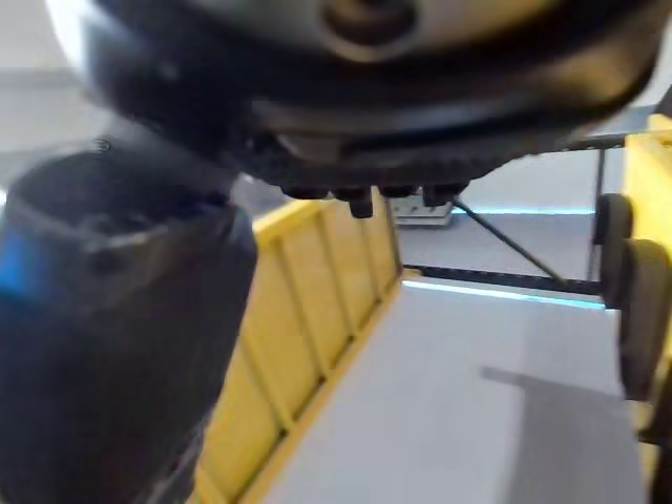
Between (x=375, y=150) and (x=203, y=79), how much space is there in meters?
0.030

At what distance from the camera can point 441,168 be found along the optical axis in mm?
64

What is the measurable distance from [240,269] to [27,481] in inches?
1.65

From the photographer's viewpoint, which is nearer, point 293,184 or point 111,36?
point 111,36

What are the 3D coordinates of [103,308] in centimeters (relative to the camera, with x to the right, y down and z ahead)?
(-3.4, 0.7, 4.6)

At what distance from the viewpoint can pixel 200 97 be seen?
0.156 feet

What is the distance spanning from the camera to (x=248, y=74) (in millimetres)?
46

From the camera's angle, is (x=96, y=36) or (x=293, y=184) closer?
(x=96, y=36)

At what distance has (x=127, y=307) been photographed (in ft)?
0.156

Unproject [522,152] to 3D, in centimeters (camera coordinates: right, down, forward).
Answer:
(3.4, -2.0, 6.0)

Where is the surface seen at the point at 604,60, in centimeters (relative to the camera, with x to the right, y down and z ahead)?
(3.8, -2.9, 4.6)

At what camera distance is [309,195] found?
108 millimetres

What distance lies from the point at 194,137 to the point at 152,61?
0.012 meters

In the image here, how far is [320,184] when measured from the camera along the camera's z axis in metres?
0.065

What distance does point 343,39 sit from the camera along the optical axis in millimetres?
43

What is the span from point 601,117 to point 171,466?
99mm

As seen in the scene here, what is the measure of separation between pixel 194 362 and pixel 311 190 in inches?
2.35

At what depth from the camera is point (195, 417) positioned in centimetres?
6.1

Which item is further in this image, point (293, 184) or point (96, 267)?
point (293, 184)

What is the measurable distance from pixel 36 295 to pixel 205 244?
0.023 m

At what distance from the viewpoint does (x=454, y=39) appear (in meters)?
0.044
